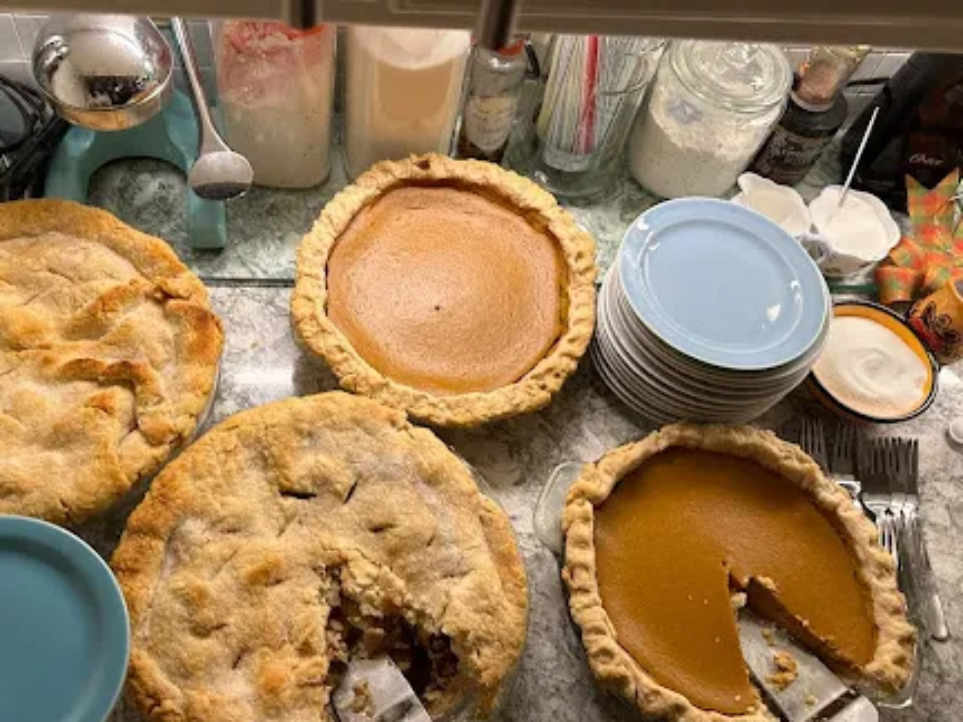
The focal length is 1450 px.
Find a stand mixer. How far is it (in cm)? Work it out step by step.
Position in the image: (130, 112)
Edge pixels: (47, 21), (224, 246)
Size in the image = sqrt((224 - 47)^2 + (246 - 21)^2) = 286 px
Real size: about 20.6 cm
Depth = focal length * real size / size in the image = 1450 * 20.6 / 286 = 104.4 cm
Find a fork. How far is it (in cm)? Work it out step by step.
Position in the image: (917, 538)
Edge pixels: (897, 440), (937, 640)
Size in the image = sqrt((937 - 897)^2 + (640 - 440)^2) = 204 px
Real size: about 14.8 cm
Depth = focal length * real size / size in the image = 1450 * 14.8 / 204 = 105.2 cm
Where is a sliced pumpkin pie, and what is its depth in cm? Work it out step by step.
Position in the image: (716, 560)
Edge pixels: (565, 515), (912, 654)
Size in the image = sqrt((912 - 565)^2 + (654 - 515)^2) = 374 px
Real size: about 25.9 cm
Depth = focal length * real size / size in the image = 1450 * 25.9 / 374 = 100.4 cm
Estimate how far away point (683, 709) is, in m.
0.948
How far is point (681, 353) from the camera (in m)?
1.018
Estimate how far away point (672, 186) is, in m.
1.188
